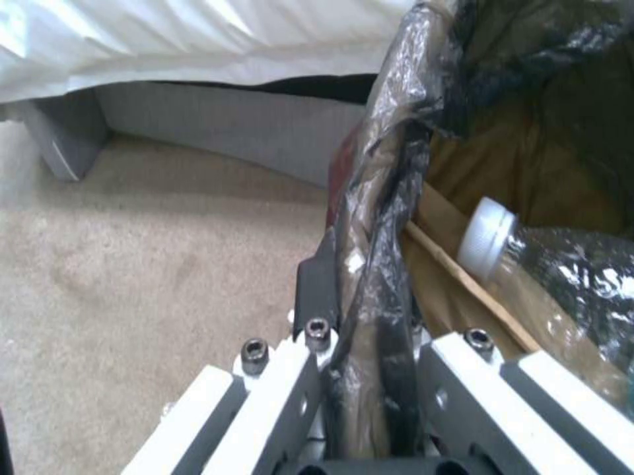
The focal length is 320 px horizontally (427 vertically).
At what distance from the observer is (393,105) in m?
0.130

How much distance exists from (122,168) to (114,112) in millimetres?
101

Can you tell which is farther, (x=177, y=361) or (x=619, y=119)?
(x=177, y=361)

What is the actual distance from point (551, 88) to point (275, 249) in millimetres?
508

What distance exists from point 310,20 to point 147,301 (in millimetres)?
442

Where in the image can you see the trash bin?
(397, 198)

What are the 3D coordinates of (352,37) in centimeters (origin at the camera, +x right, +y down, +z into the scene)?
(5.0, -20.5, 43.9)

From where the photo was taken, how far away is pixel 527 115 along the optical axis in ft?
0.672

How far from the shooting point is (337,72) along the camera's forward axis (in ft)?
1.547

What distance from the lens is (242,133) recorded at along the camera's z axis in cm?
70.6

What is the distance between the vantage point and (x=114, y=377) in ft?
1.638

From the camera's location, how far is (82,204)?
2.185 ft

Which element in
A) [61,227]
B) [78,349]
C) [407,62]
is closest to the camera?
[407,62]

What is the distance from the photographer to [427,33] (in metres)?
0.135

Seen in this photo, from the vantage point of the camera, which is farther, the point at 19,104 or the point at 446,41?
the point at 19,104

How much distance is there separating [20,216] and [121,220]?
0.649 feet

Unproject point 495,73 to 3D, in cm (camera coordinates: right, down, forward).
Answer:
(9.5, -6.5, 16.9)

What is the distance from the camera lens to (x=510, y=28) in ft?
0.526
